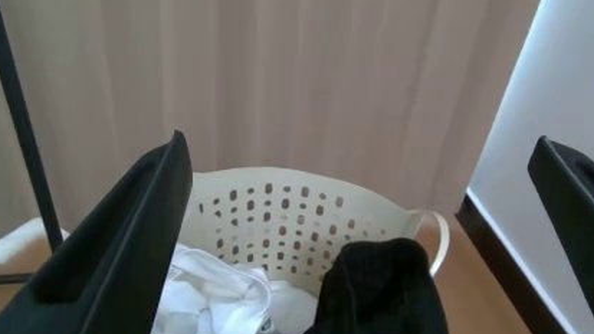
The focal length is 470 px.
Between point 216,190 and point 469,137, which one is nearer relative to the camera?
point 216,190

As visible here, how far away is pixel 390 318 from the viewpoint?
581 mm

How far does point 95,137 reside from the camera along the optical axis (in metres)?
1.06

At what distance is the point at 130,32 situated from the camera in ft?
3.07

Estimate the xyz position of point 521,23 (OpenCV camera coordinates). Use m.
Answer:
(0.539, -0.344, 1.085)

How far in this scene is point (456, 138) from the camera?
130.1 centimetres

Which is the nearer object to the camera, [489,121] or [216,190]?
[216,190]

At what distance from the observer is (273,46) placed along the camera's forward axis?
0.99m

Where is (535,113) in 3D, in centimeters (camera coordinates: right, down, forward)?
(57.5, -13.0, 108.5)

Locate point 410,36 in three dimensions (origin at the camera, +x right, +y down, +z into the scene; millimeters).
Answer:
(263, -301, 1066)

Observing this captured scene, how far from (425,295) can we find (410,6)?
2.223 feet

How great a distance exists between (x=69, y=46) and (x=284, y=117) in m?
0.47

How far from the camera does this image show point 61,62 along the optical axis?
0.93 m

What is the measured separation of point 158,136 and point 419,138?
0.69 metres

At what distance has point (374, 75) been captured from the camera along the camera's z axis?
111.4 cm

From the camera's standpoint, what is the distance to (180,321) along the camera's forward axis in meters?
0.60

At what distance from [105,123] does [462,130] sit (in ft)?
3.01

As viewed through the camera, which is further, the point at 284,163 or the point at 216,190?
the point at 284,163

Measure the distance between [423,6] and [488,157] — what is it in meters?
0.48

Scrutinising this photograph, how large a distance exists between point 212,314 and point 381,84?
0.73 m

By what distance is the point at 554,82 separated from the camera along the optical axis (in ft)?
3.35
